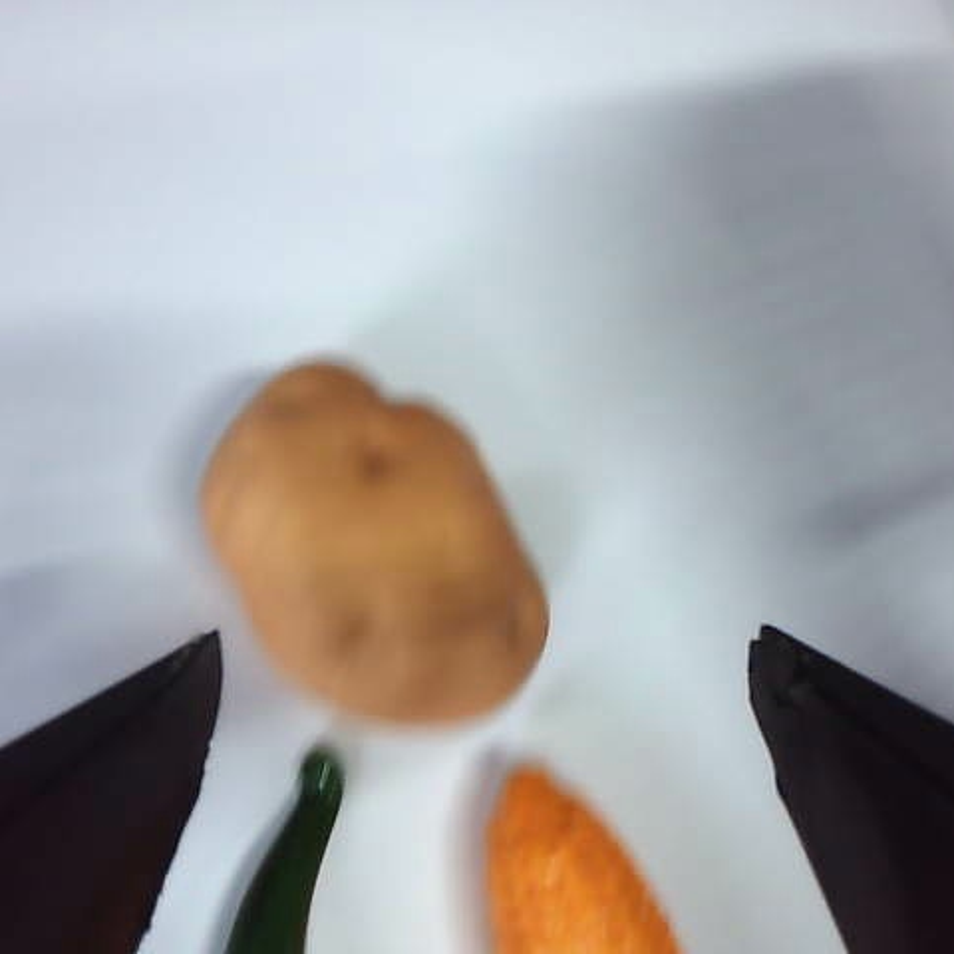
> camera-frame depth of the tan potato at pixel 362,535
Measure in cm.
19.2 cm
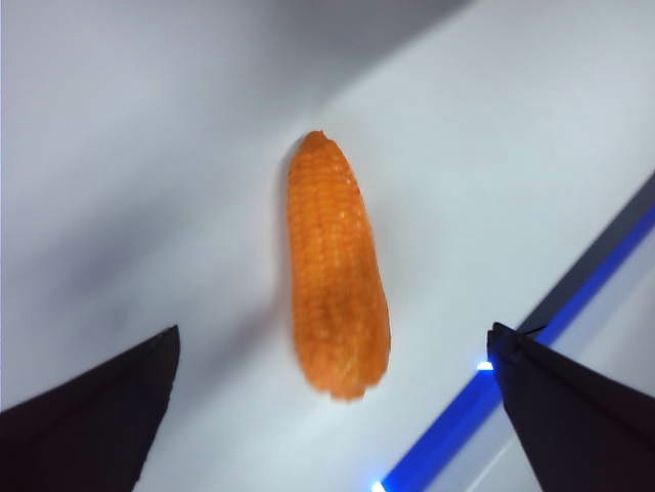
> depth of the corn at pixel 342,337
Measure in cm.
21.1 cm
